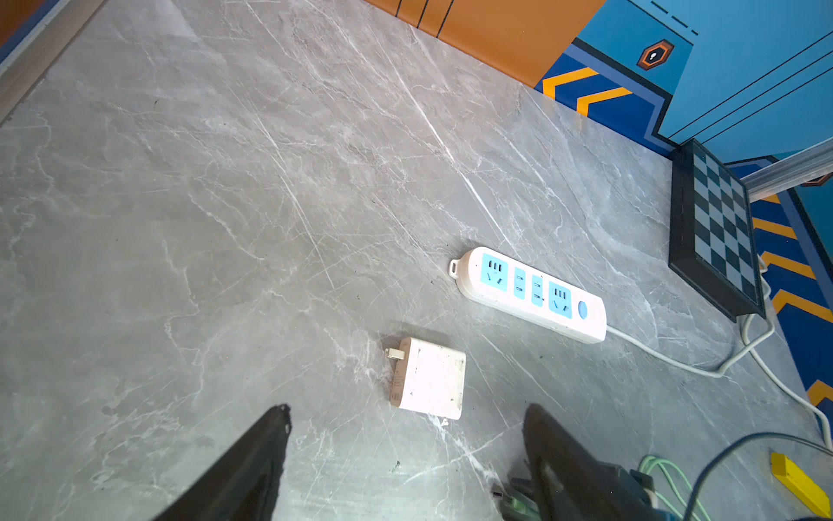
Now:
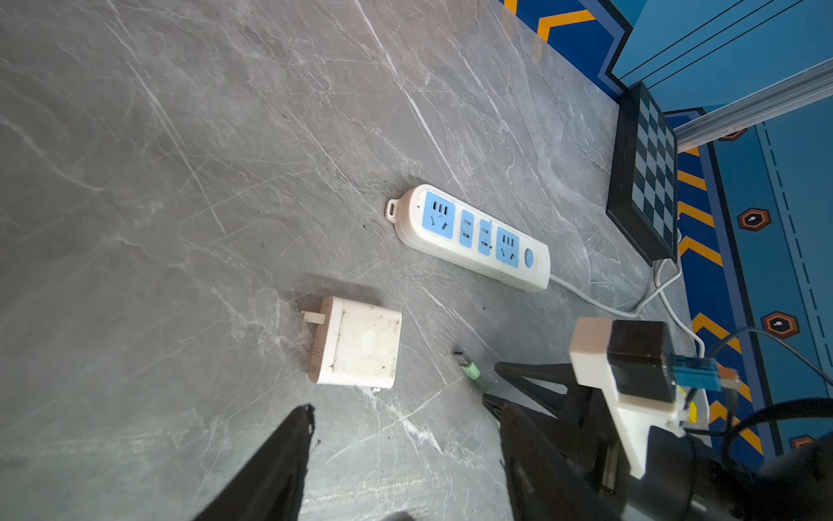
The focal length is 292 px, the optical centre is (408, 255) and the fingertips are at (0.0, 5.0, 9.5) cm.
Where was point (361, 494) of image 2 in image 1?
[433, 519]
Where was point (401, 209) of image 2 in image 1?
[461, 267]
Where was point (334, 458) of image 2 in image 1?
[410, 480]
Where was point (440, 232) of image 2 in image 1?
[496, 286]
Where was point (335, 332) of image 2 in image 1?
[413, 366]
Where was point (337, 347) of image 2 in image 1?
[414, 378]
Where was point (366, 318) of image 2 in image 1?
[437, 356]
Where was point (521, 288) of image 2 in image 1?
[578, 339]
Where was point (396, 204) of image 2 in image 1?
[457, 263]
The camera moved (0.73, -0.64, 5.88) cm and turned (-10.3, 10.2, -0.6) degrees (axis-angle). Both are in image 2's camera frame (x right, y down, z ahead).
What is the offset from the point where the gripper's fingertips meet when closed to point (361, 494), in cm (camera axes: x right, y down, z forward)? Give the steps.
Match in image 1: (433, 519)
Lens distortion: small
Corrected for the turn = (433, 519) rotated by (10.3, -10.2, 0.6) degrees = (379, 436)
Parallax in y = 436 - 494 = -58 px
Pixels from centre = 436 - 255 = 181 px
Depth = (focal length · move down - pixels from centre · move ahead) / parallax = (292 · (-0.64) - 181 · 5.88) / (-58) = (-186.88 - 1064.28) / (-58) = -1251.16 / (-58) = 21.6 cm
Right of the camera ≈ -3.4 cm
Down from the camera ≈ 16.6 cm
Offset = (right, down, depth) - fingertips = (-3.4, 16.6, 21.6) - (0.0, 5.0, 9.5) = (-3.4, 11.6, 12.1) cm
If I closed now, would that point be between the fingertips? no
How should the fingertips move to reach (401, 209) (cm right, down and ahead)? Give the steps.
Match in image 1: (461, 267)
Lens distortion: small
Corrected for the turn = (461, 267) rotated by (10.3, -10.2, 0.6) degrees = (409, 215)
Parallax in x = 409 - 401 = 8 px, too small to triangulate
Estimated depth ≈ 25.8 cm
Right of the camera ≈ -0.6 cm
Down from the camera ≈ -3.8 cm
Offset = (right, down, depth) - fingertips = (-0.6, -3.8, 25.8) - (0.0, 5.0, 9.5) = (-0.6, -8.8, 16.3) cm
If I closed now, would that point be between the fingertips? no
